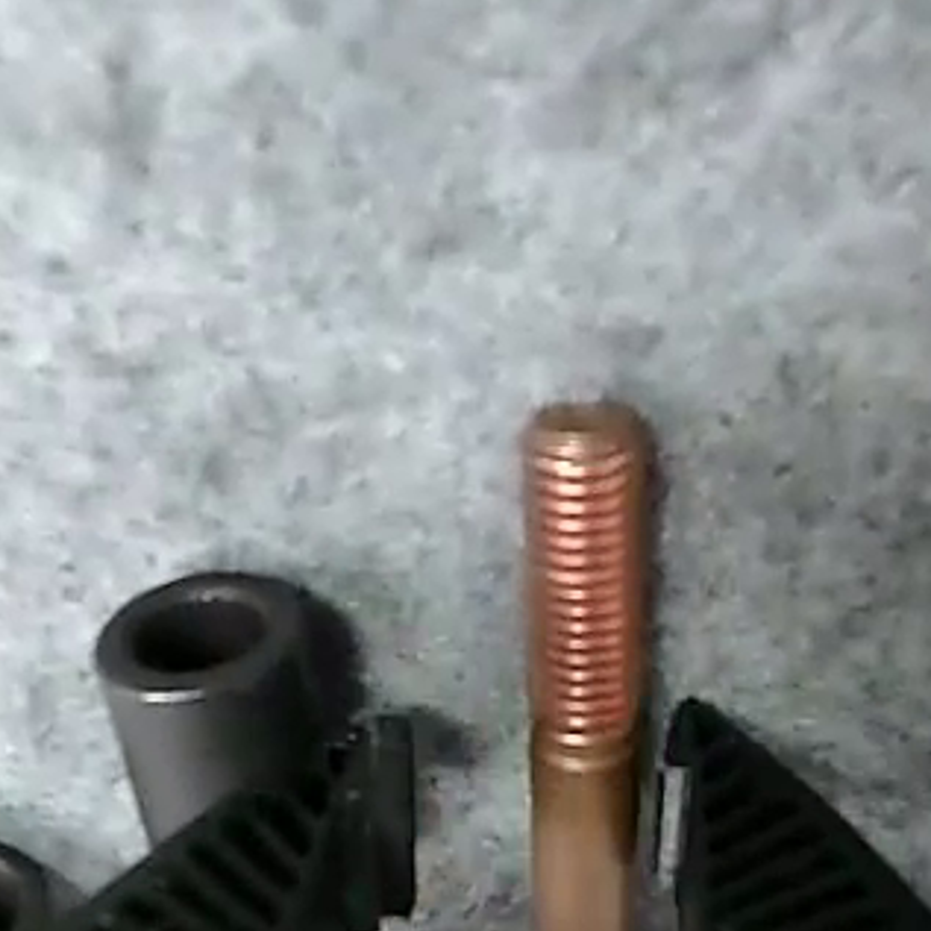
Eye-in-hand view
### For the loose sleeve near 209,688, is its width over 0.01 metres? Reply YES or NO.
YES

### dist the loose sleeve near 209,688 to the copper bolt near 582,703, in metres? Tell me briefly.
Between the loose sleeve near 209,688 and the copper bolt near 582,703, the distance is 0.032 metres.

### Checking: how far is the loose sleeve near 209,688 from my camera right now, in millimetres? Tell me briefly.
Relative to the camera, the loose sleeve near 209,688 sits at a depth of 112 millimetres.

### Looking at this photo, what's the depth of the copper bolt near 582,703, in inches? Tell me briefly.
The distance from the camera to the copper bolt near 582,703 is 4.6 inches.

